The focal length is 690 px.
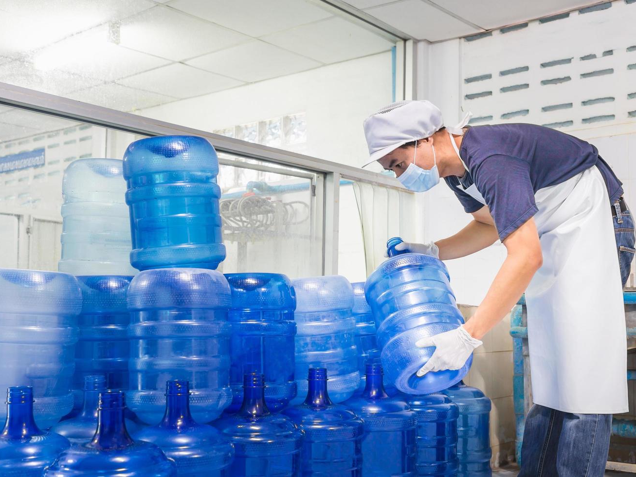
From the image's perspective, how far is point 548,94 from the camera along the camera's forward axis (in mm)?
4020

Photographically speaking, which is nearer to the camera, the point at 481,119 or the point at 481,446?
the point at 481,446

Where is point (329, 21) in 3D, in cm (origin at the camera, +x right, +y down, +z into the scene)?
(7, -124, 393)

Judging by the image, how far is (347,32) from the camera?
161 inches

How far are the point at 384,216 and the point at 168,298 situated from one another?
2317mm

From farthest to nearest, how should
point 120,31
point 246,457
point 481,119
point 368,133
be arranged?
point 481,119 → point 120,31 → point 368,133 → point 246,457

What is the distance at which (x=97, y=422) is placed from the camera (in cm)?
149

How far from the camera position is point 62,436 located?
163 centimetres

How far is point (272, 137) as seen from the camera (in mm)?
3534

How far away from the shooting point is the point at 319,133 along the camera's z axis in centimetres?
382

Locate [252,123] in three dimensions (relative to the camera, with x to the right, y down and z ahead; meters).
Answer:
(-0.33, -0.57, 3.43)

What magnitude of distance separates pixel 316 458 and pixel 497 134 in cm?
110

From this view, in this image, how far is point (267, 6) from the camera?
359 cm

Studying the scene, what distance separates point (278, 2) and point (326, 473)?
252 cm

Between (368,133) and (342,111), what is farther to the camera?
(342,111)

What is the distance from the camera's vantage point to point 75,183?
2.40 metres

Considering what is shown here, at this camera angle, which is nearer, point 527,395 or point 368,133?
point 368,133

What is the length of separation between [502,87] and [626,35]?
76 centimetres

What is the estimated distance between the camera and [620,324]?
206 cm

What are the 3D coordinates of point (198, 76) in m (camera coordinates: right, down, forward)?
(-0.55, -0.75, 3.19)

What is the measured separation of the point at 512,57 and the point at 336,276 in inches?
95.5

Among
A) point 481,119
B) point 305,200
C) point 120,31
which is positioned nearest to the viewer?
point 120,31

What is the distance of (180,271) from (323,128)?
6.94ft
